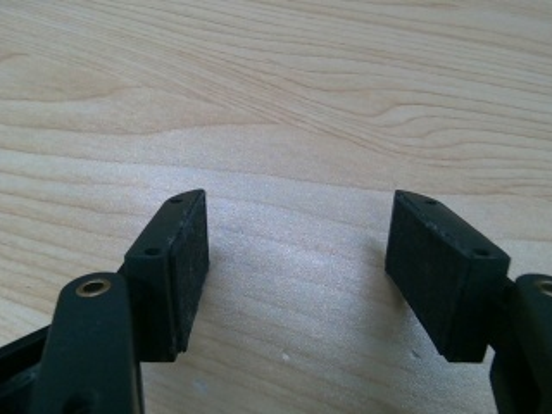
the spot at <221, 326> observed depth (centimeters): 10.4
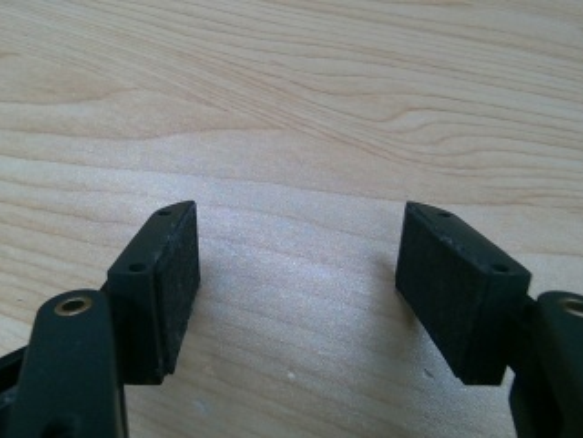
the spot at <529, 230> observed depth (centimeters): 12.3
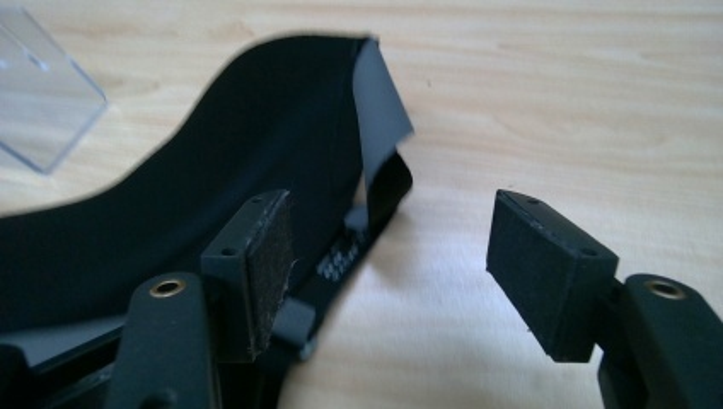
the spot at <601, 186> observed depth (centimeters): 16.7
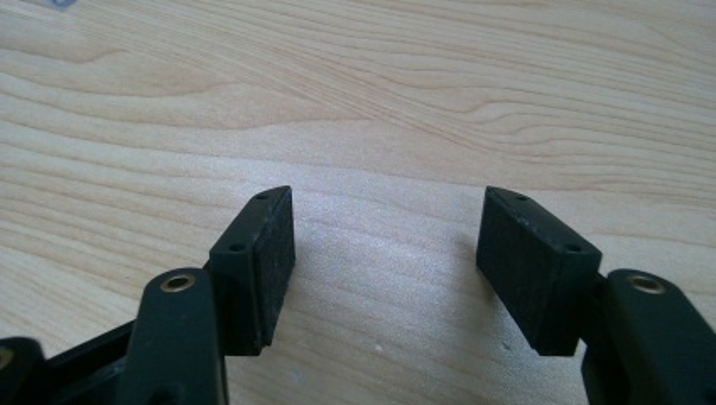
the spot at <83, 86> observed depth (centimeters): 14.4
